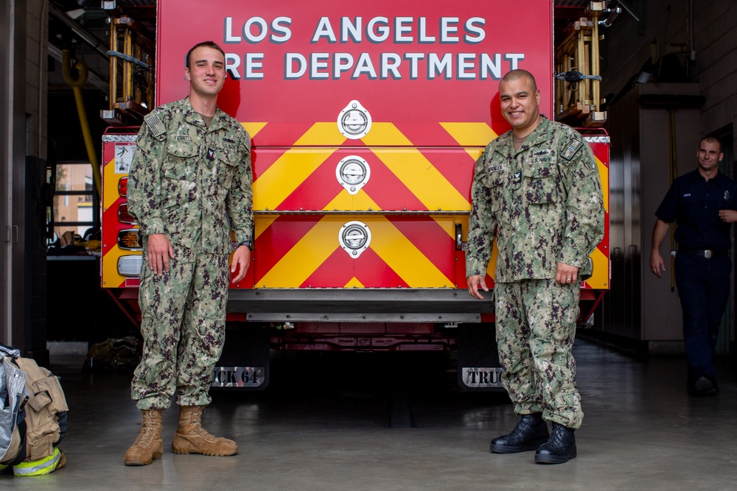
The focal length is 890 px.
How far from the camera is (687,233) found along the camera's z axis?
6.99 m

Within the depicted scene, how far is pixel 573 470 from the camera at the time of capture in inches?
162

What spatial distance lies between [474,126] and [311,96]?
922 mm

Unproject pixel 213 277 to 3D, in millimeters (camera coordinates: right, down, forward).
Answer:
(-783, 164, 4504)

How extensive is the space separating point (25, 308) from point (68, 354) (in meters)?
2.23

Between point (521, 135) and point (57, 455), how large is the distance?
276 cm

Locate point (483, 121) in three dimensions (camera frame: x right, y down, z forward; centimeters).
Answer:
(64, -69, 495)

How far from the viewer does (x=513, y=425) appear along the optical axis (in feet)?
18.1

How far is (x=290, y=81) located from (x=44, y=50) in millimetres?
5397

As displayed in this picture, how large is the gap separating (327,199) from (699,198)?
11.7 ft

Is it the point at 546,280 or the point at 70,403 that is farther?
the point at 70,403

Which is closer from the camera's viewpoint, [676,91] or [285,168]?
[285,168]

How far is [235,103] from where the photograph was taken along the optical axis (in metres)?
4.96

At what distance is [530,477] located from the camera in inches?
157

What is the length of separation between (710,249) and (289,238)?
3.65 m

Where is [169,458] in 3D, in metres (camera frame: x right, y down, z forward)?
(-1.00, 1.07, 4.48)

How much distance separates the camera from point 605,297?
12305mm

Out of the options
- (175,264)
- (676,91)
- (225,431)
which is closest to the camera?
(175,264)

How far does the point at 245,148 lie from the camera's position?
4652 millimetres

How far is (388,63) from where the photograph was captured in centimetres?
500

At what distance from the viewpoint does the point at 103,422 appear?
5.67 metres

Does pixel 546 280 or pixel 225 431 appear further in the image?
pixel 225 431

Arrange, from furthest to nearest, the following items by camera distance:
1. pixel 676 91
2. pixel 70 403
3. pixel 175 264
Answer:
pixel 676 91
pixel 70 403
pixel 175 264
